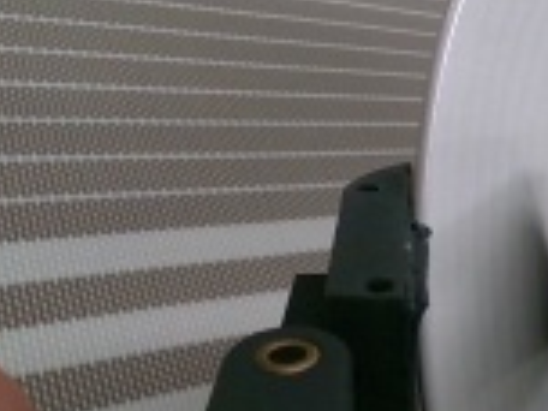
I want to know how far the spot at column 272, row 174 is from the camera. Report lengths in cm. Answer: roughly 25.2 centimetres
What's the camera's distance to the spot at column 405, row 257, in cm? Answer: roughly 8.1 centimetres
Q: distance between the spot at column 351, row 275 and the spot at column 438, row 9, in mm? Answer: roughly 300 millimetres
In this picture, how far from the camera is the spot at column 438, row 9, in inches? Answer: roughly 13.9 inches
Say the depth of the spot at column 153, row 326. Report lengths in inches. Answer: roughly 8.1 inches
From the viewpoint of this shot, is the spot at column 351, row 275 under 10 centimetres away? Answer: yes
